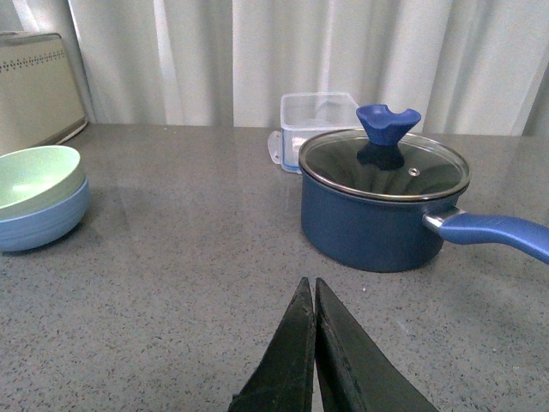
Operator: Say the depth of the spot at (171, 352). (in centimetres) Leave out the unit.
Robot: 25.3
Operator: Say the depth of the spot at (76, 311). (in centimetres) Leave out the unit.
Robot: 28.8
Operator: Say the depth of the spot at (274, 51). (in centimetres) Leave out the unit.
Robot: 63.8
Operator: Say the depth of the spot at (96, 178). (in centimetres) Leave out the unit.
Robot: 51.1
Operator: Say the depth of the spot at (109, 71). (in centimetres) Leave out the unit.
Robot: 67.0
